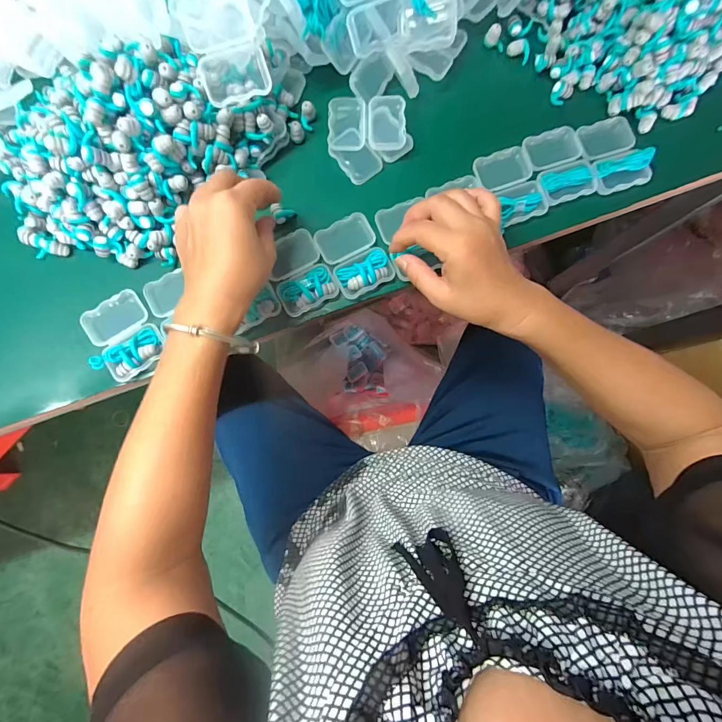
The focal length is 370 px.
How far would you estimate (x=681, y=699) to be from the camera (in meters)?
0.16

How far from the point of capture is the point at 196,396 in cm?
25.7

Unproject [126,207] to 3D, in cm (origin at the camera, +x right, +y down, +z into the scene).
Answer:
(-21.1, -13.7, 33.3)

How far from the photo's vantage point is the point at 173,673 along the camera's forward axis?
0.19m

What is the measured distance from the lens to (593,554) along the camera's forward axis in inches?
10.75

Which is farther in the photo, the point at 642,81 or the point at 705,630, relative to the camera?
the point at 642,81

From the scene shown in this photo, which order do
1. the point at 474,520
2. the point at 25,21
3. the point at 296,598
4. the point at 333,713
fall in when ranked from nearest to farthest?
the point at 333,713 → the point at 296,598 → the point at 474,520 → the point at 25,21

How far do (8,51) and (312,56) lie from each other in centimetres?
29.5

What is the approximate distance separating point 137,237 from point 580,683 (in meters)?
0.45

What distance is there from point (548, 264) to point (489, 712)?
1.08 m

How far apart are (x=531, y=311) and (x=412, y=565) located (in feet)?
0.71

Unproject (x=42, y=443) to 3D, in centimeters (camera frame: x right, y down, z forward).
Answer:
(-87.8, 22.8, 100.1)

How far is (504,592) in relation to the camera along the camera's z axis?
0.784 feet

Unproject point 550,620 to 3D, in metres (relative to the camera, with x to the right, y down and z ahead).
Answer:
(0.105, 0.144, 0.206)

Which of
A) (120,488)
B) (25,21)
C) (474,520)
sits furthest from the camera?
(25,21)

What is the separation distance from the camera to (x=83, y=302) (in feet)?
1.19

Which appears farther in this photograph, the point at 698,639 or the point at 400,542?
the point at 400,542

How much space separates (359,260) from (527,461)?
0.33m

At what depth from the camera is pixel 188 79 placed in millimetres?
322

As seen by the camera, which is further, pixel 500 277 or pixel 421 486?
pixel 421 486

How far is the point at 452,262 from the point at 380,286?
0.09m

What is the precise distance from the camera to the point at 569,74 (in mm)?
406

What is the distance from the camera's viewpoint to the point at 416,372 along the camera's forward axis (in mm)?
805
